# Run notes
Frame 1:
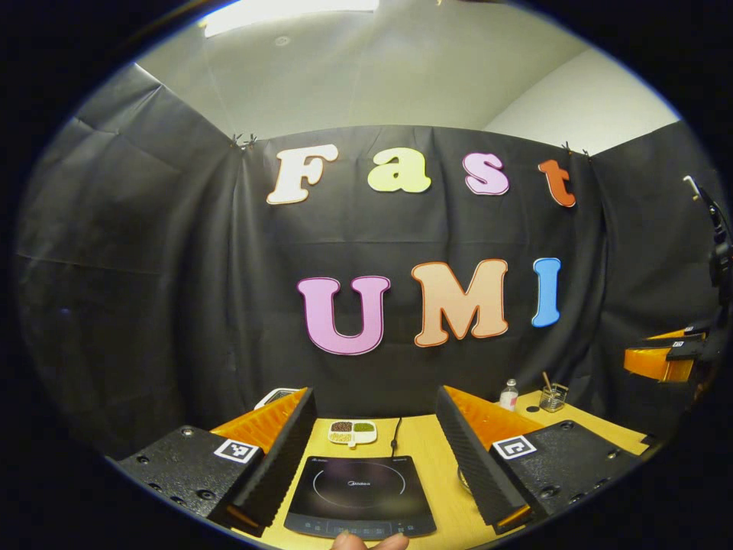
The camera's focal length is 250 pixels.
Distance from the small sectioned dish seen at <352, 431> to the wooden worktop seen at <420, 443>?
Approx. 21.7 centimeters.
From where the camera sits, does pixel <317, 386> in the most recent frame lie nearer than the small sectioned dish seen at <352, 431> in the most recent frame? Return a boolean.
False
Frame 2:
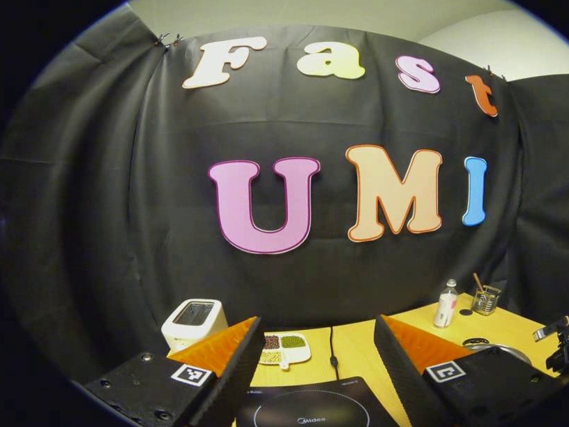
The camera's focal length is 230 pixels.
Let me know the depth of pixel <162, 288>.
Approx. 59.0 centimeters.
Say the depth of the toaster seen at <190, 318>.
Approx. 44.6 centimeters.
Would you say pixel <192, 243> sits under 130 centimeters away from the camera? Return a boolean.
True
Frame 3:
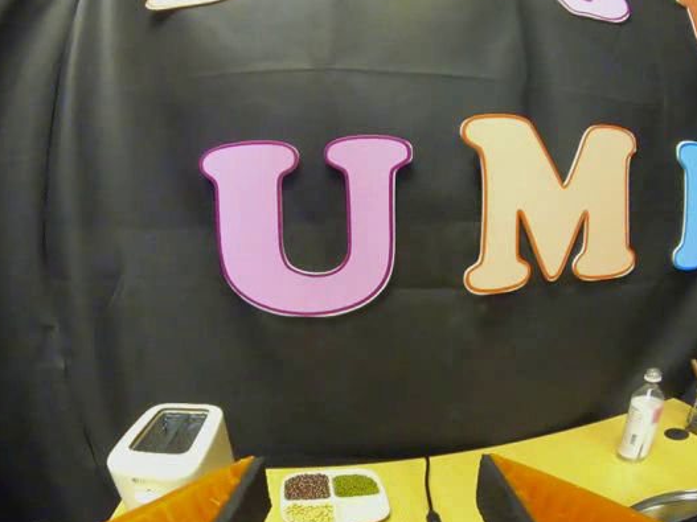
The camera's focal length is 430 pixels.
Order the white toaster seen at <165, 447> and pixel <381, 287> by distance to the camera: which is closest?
The white toaster seen at <165, 447>.
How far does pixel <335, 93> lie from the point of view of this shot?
Approx. 56.2 centimeters.
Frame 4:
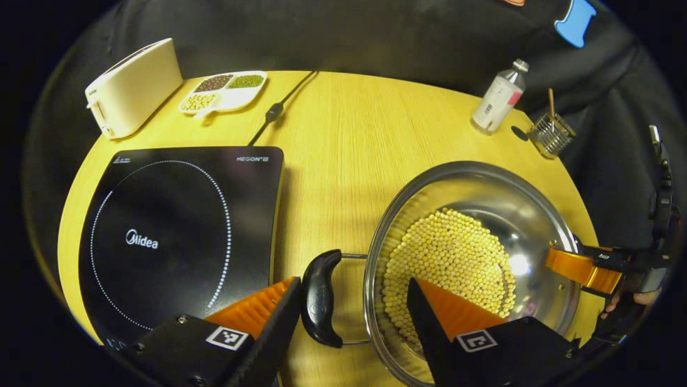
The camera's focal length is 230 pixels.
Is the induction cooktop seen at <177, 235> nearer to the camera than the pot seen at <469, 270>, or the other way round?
The induction cooktop.
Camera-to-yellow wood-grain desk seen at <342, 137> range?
Approx. 30.6 centimeters.
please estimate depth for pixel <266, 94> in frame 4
Approx. 34.8 centimeters.
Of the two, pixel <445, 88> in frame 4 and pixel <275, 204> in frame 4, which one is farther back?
Pixel <445, 88> in frame 4.
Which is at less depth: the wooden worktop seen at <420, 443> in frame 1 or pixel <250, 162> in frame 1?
The wooden worktop seen at <420, 443> in frame 1.
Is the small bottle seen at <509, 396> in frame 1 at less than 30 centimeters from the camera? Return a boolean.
False
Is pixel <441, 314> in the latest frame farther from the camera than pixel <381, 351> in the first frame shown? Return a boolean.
False
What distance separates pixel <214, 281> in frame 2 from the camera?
Approx. 59.9 centimeters.
